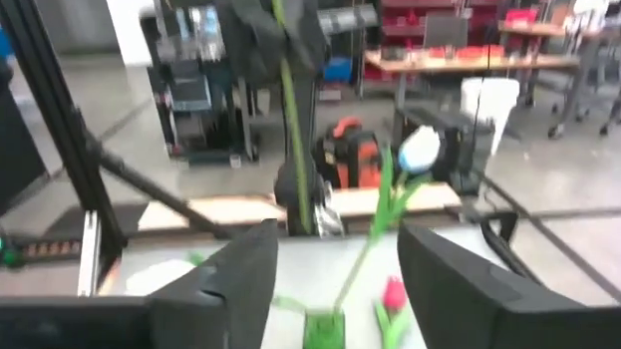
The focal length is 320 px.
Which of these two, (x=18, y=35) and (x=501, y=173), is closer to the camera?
(x=18, y=35)

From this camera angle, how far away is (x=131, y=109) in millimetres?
3952

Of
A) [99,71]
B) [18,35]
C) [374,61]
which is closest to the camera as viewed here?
[18,35]

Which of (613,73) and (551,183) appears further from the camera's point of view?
(613,73)

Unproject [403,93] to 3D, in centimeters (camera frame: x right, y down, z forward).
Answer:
(86.8, -76.1, 300.9)

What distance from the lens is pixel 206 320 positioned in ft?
0.161

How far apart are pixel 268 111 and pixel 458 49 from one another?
1.920m

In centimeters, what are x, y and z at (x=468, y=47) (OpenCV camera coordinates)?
(168.0, -134.8, 338.9)

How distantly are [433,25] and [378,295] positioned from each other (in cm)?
335.1

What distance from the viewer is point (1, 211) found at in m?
2.187

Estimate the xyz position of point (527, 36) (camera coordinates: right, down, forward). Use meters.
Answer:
(2.228, -1.416, 3.267)

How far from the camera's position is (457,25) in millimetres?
3175

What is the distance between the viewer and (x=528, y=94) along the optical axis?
3582 millimetres

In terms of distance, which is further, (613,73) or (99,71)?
(99,71)

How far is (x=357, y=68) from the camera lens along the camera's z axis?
3.914 m

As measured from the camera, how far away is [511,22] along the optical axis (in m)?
3.403

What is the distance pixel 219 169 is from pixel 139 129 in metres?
1.474

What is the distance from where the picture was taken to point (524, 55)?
2960mm

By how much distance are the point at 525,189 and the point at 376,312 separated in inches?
92.84

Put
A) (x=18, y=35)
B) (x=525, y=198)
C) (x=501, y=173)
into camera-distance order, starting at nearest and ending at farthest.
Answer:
(x=18, y=35)
(x=525, y=198)
(x=501, y=173)

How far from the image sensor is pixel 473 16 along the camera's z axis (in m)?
3.500

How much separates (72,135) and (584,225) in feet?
8.403

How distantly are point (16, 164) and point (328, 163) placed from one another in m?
2.360
